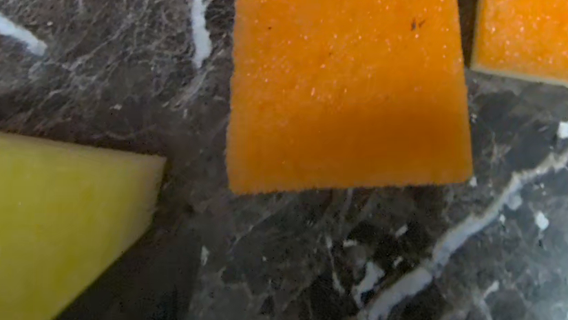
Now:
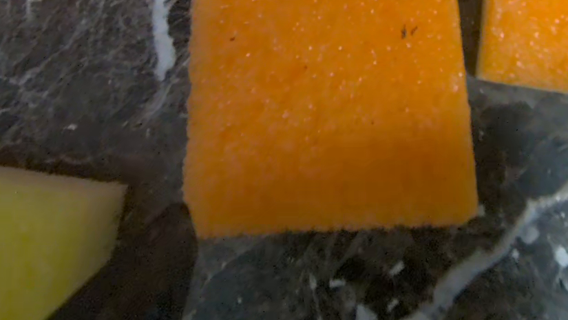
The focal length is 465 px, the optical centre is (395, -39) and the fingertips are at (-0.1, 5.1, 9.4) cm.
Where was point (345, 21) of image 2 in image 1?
[364, 15]
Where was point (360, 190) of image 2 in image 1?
[375, 154]
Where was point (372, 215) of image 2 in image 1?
[385, 174]
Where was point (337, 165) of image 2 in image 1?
[356, 133]
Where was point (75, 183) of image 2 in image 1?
[121, 154]
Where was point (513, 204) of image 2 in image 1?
[501, 176]
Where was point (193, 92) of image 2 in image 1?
[236, 72]
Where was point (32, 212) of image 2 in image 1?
[95, 170]
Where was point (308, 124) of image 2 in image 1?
[332, 99]
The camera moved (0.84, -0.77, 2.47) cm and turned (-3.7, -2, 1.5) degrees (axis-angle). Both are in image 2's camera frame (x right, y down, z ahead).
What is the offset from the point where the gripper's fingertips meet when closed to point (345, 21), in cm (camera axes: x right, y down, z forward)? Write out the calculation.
In image 1: (364, 15)
Lens distortion: small
Without the rotation = (364, 15) rotated by (3.7, 2, -1.5) degrees = (381, -15)
Shift in x = 381 - 345 = 36 px
Pixels from centre = 381 - 395 = -14 px
Depth = (focal length * move right - pixels from centre * move ahead) / shift = (465 * 0.84 - (-14) * 2.47) / 36 = (390.6 - (-34.58)) / 36 = 425.18 / 36 = 11.8 cm
Right of the camera = (x - centre x) * depth / focal length = (345 - 395) * 11.8 / 465 = -1.3 cm
Down from the camera = (y - centre y) * depth / focal length = (21 - (-39)) * 11.8 / 465 = 1.5 cm
From the fingertips = (right, down, depth) - fingertips = (-1.3, 1.5, 11.8) - (-0.1, 5.1, 9.4) = (-1.2, -3.6, 2.4) cm
Between the fingers? no
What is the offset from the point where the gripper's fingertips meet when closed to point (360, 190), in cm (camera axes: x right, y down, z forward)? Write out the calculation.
In image 1: (375, 154)
Lens distortion: small
Without the rotation = (375, 154) rotated by (3.7, 2, -1.5) degrees = (396, 120)
Shift in y = 120 - 190 = -70 px
Pixels from centre = 120 - (-39) = 159 px
Depth = (focal length * move down - pixels from centre * move ahead) / shift = (465 * (-0.77) - 159 * 2.47) / (-70) = (-358.05 - 392.73) / (-70) = -750.78 / (-70) = 10.7 cm
Right of the camera ~ -0.8 cm
Down from the camera ~ 4.9 cm
From the fingertips = (right, down, depth) - fingertips = (-0.8, 4.9, 10.7) - (-0.1, 5.1, 9.4) = (-0.7, -0.2, 1.3) cm
Between the fingers? maybe
